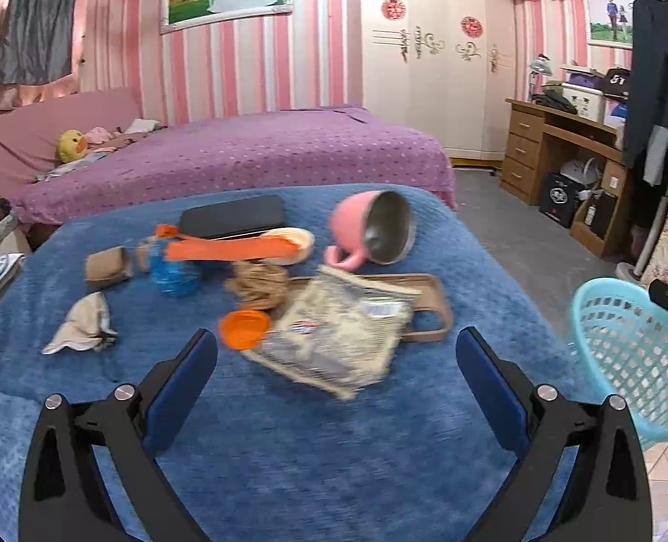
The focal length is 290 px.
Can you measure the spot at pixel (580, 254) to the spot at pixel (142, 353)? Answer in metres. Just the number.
1.856
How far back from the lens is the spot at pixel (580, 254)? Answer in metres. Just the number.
1.219
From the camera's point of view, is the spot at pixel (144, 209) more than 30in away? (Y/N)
N
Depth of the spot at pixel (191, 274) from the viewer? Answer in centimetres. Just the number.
26.5
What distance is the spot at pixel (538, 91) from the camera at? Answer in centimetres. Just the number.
168.9
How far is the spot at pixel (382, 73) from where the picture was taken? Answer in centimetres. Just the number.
192.6
